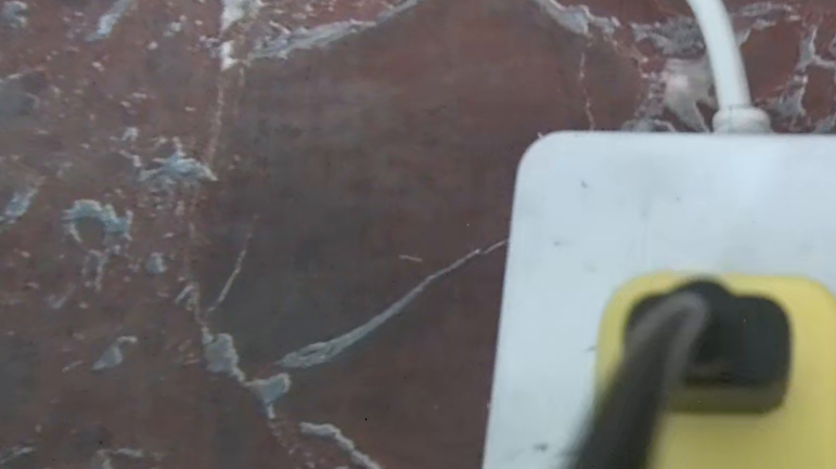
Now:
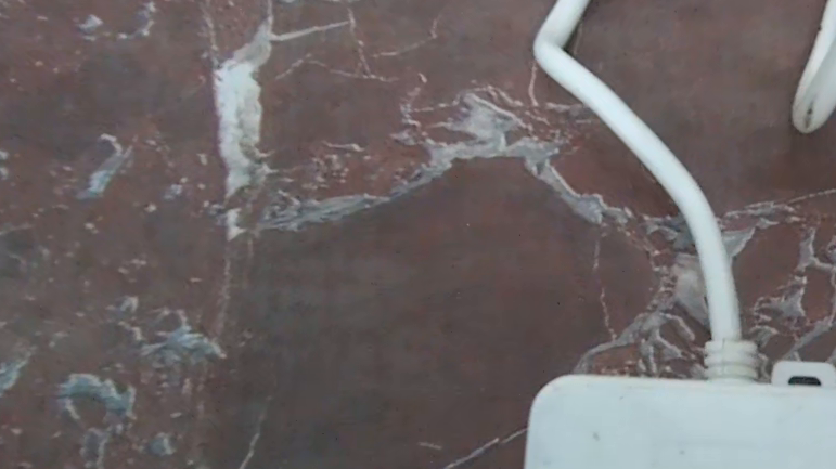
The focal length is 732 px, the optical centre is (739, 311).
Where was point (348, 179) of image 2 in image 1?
[336, 7]
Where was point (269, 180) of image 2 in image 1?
[261, 12]
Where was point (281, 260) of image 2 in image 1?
[270, 87]
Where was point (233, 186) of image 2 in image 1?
[228, 21]
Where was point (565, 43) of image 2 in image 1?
out of view
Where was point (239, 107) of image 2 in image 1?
out of view
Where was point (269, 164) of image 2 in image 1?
out of view
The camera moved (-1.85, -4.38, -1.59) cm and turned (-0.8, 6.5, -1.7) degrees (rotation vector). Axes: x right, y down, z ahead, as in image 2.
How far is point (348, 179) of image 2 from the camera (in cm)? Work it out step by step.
Same point in image 1: (336, 7)
Lens distortion: small, but non-square pixels can throw off triangulation
Estimated depth ≈ 17.8 cm
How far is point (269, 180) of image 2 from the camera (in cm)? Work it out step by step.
Same point in image 1: (261, 12)
Lens distortion: small, but non-square pixels can throw off triangulation
Estimated depth ≈ 17.7 cm
